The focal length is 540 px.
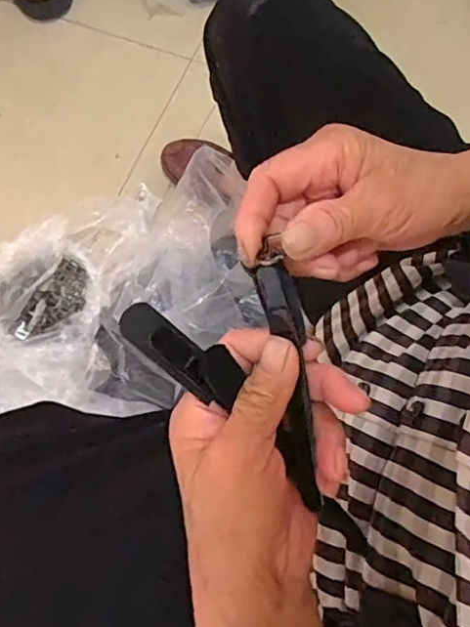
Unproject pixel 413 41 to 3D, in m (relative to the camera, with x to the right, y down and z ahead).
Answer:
(0.378, -0.577, 1.025)

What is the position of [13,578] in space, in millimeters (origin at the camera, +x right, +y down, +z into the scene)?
(-127, 156, 394)

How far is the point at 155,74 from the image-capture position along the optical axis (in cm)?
100.6

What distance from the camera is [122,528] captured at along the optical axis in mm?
418

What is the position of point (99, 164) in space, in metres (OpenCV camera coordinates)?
(-0.224, -0.268, 0.974)

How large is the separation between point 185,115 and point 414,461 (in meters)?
0.80

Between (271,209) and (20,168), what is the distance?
85.6 centimetres

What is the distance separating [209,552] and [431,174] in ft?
0.64

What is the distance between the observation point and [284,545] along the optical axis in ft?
0.81

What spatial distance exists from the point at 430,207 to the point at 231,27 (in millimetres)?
286

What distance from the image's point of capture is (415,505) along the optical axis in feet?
0.91

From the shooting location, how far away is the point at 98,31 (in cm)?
102.8

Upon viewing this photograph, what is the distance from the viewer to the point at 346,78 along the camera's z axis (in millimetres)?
443

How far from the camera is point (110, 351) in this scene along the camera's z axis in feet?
2.67

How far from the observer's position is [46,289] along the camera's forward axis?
914 millimetres

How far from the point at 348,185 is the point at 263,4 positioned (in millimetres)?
250

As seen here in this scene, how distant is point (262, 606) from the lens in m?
0.24
